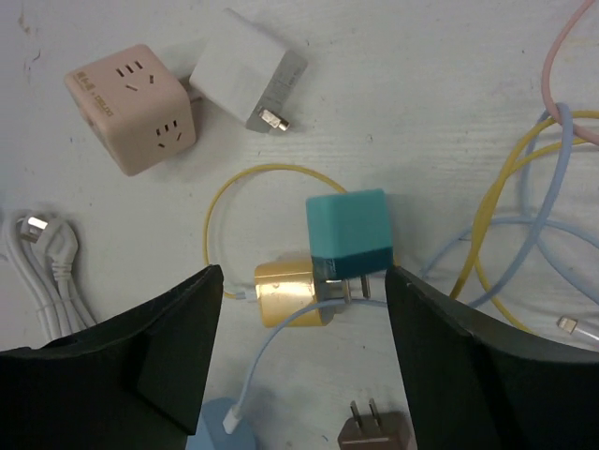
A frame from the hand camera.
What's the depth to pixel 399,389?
Its depth is about 23 cm.

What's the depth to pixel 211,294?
Its depth is about 13 cm.

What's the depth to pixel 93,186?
Its depth is about 33 cm.

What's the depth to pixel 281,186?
Its depth is about 25 cm.

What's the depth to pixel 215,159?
Its depth is about 27 cm.

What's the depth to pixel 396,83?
Its depth is about 22 cm.

